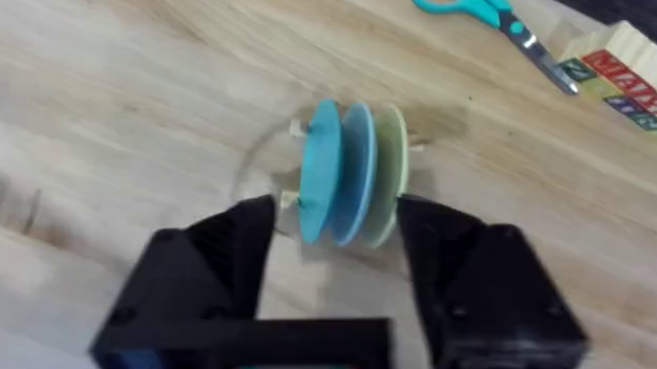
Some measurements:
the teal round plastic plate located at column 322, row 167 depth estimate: 301 mm
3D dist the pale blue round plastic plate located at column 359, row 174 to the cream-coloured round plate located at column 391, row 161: 23 mm
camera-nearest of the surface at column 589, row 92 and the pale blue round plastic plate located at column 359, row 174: The pale blue round plastic plate located at column 359, row 174
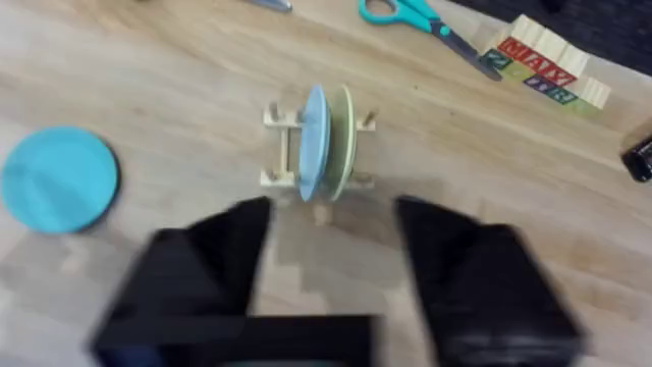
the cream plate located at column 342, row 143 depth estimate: 326 mm
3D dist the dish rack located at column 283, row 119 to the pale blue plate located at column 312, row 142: 79 mm
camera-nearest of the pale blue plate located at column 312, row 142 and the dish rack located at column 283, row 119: The pale blue plate
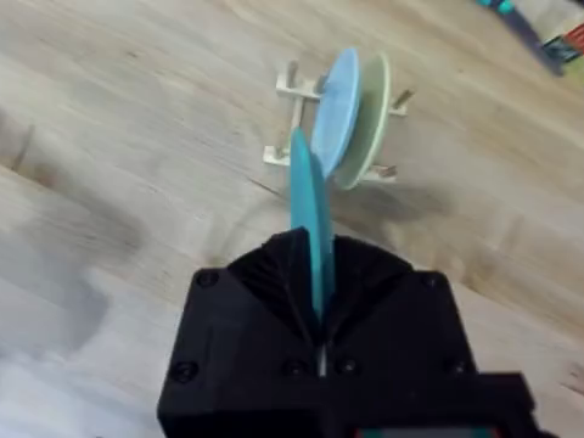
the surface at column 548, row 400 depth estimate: 435 mm
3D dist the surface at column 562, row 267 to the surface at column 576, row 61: 206 mm
